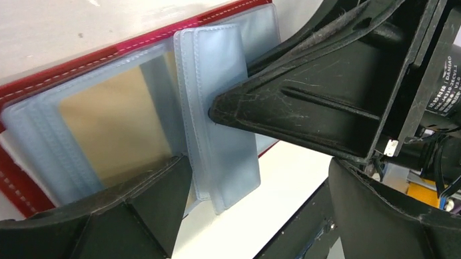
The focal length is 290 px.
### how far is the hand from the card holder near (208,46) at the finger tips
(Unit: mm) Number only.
61

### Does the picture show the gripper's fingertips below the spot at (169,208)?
no

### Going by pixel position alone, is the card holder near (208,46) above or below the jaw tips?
above

